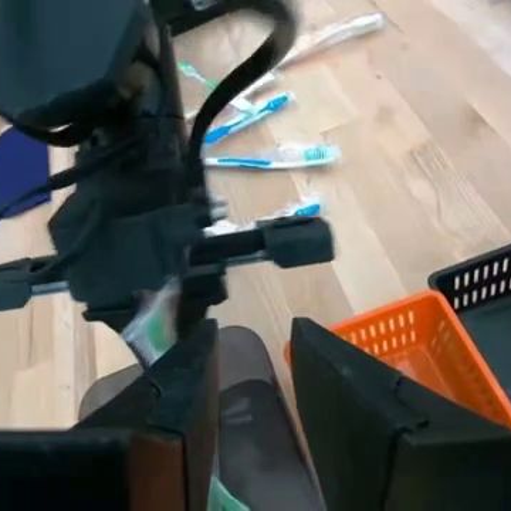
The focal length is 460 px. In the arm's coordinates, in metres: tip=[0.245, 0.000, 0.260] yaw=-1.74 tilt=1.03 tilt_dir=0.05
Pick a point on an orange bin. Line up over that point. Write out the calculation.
Orange bin: at (412, 334)
Going straight down, the gripper lands at: (357, 500)
Offset right in the picture: about 0.059 m
Offset up in the picture: about 0.099 m
Picture right, in the arm's axes = (cos(yaw), sin(yaw)) = (cos(-1.74), sin(-1.74)) = (-0.168, -0.986)
Picture up, in the arm's axes = (-sin(yaw), cos(yaw)) = (0.986, -0.168)
Move = offset right * picture right + offset up * picture up = 0.059 * (-0.168, -0.986) + 0.099 * (0.986, -0.168) = (0.088, -0.075) m
New position = tip + move = (0.245, 0.000) + (0.088, -0.075) = (0.333, -0.075) m
Distance to move = sqrt(0.088^2 + (-0.075)^2) = 0.116 m
Lined up before the move (within 0.02 m)? 0.116 >= 0.02, so no
